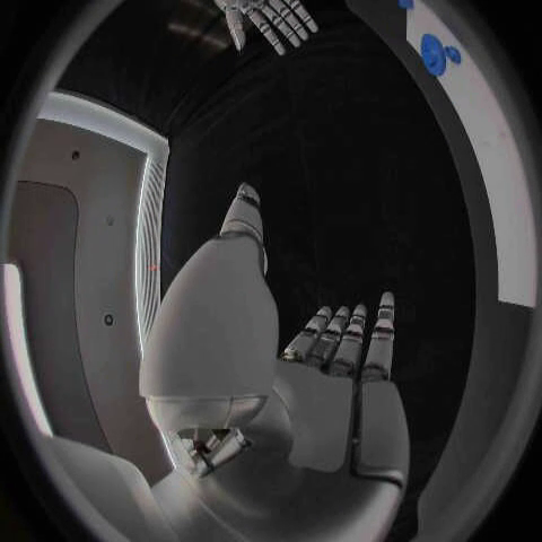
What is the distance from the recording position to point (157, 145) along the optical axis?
3.931 ft

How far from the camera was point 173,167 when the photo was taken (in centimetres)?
119.7

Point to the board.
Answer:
[497, 171]

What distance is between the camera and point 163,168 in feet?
4.184

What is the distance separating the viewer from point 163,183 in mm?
1293

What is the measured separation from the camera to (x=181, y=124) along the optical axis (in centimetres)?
120.8

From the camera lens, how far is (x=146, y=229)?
1.231 meters
